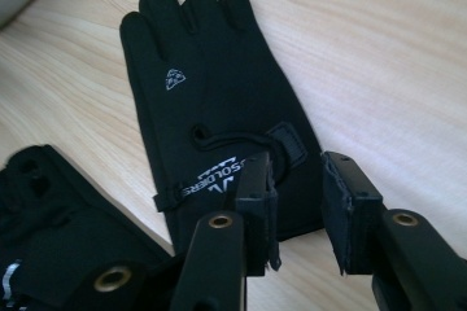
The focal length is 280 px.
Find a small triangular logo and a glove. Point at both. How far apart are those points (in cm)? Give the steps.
Small triangular logo: at (175, 75), depth ≈ 18.2 cm
Glove: at (219, 109), depth ≈ 17.1 cm
Offset in the image plane ≈ 3.9 cm
Depth offset = 18.2 − 17.1 = 1.1 cm
Straight-line distance = √(offset in the image plane² + depth offset²) = √(3.9² + 1.1²) = 4.1 cm
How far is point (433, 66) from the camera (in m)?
0.173
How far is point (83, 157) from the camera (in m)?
0.189
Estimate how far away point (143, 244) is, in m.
0.150
